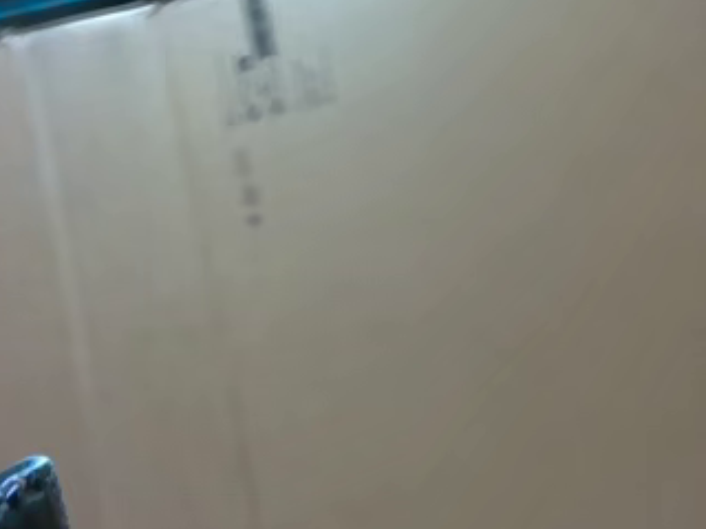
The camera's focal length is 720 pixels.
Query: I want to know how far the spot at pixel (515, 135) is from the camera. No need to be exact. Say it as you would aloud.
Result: sixty-four centimetres
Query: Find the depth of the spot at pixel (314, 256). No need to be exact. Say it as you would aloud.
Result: sixty-seven centimetres
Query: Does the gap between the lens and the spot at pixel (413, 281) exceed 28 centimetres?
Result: yes
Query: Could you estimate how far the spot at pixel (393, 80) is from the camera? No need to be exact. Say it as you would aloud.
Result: sixty-six centimetres
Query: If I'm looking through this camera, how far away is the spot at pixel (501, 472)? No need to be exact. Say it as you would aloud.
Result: sixty-four centimetres
